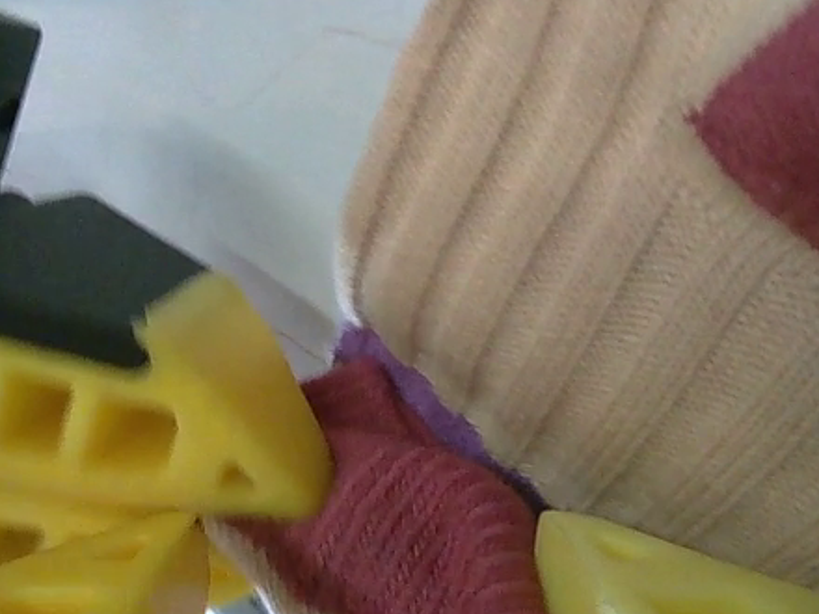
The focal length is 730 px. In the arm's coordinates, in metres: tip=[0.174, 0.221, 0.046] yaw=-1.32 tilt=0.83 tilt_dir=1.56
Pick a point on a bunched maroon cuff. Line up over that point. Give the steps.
Bunched maroon cuff: at (421, 549)
Spot straight below the gripper: (388, 540)
Offset right in the image: about 0.003 m
Offset up in the image: about -0.001 m
Image right, in the arm's axes = (cos(yaw), sin(yaw)) = (cos(-1.32), sin(-1.32)) = (0.248, -0.969)
Image up, in the arm's axes = (-sin(yaw), cos(yaw)) = (0.969, 0.248)
Move = offset right * image right + offset up * image up = 0.003 * (0.248, -0.969) + (-0.001) * (0.969, 0.248) = (0.000, -0.003) m
Goal = tip + move = (0.174, 0.221) + (0.000, -0.003) = (0.174, 0.218) m
Distance to move = sqrt(0.000^2 + (-0.003)^2) = 0.003 m
Lined up already (within 0.02 m)? 0.003 < 0.02, so yes
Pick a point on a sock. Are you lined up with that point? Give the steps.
Sock: at (663, 214)
Spot straight below the gripper: (388, 540)
Offset right in the image: about 0.017 m
Offset up in the image: about 0.042 m
Image right, in the arm's axes = (cos(yaw), sin(yaw)) = (cos(-1.32), sin(-1.32)) = (0.248, -0.969)
Image up, in the arm's axes = (-sin(yaw), cos(yaw)) = (0.969, 0.248)
Move = offset right * image right + offset up * image up = 0.017 * (0.248, -0.969) + 0.042 * (0.969, 0.248) = (0.045, -0.006) m
Goal = tip + move = (0.174, 0.221) + (0.045, -0.006) = (0.219, 0.215) m
Distance to move = sqrt(0.045^2 + (-0.006)^2) = 0.045 m
Lined up (within 0.02 m)? 0.045 >= 0.02, so no
